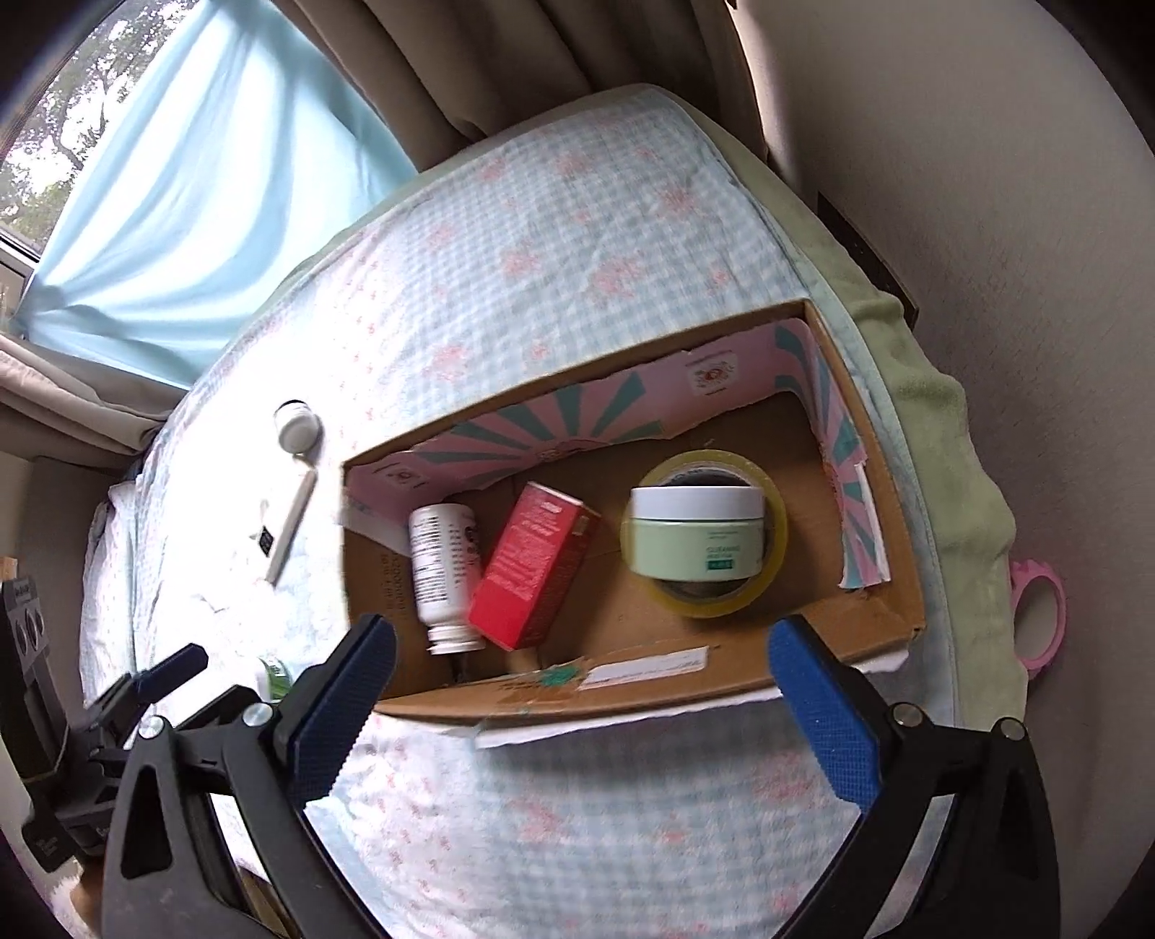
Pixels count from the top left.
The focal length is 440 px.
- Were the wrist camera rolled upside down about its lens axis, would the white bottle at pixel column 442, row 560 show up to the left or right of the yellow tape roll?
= right
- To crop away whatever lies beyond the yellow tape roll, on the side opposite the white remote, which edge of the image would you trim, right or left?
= right
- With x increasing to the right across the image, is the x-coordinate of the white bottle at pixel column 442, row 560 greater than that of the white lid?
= no
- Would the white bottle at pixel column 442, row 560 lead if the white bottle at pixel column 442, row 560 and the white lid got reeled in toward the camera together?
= no
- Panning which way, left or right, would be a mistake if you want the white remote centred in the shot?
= right
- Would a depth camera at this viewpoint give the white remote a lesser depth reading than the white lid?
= no
